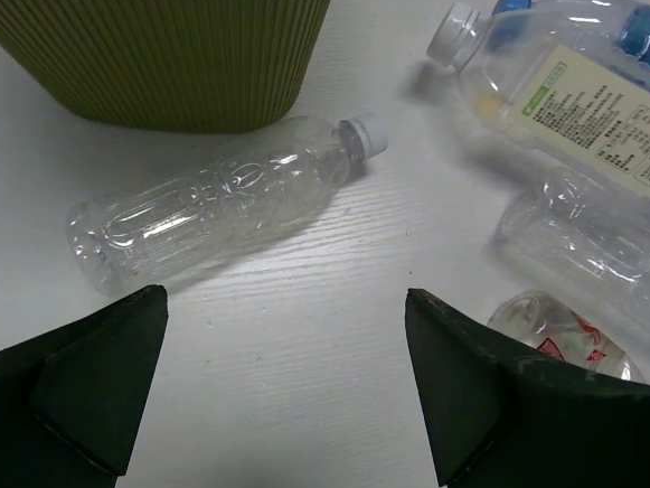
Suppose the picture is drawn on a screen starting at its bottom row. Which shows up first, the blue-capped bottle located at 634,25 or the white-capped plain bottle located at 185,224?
the white-capped plain bottle
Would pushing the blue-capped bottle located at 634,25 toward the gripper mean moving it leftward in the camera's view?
yes
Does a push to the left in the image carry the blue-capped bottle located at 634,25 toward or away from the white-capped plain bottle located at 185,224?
toward
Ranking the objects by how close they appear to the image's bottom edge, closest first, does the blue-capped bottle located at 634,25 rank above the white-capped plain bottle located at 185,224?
no
